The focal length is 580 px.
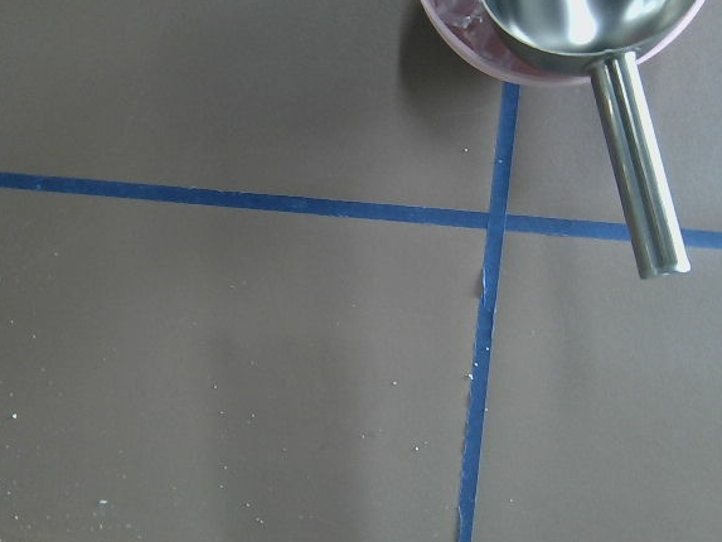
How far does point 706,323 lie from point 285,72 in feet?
0.96

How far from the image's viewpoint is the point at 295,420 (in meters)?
0.36

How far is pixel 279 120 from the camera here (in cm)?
35.4

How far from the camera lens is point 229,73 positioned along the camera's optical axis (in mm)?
355

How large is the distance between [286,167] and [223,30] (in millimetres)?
91

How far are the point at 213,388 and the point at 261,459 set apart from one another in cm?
5.4

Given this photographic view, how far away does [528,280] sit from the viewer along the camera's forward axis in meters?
0.35

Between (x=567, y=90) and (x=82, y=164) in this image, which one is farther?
(x=82, y=164)

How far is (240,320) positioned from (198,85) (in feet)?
0.48

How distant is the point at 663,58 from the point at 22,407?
1.477ft

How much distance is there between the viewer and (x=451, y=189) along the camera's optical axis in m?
0.35

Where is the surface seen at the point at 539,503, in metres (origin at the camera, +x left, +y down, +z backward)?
(-0.109, 0.141, -0.355)

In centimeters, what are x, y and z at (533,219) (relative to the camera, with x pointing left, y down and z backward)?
(-10.3, -3.0, -34.6)

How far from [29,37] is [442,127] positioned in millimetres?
265

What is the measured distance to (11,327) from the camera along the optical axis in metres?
0.38

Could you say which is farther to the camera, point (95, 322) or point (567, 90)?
point (95, 322)

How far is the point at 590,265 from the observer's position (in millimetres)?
346

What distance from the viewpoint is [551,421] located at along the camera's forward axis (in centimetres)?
35.2

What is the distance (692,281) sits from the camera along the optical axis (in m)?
0.34

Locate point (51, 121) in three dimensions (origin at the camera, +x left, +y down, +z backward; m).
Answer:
(0.195, -0.094, -0.365)
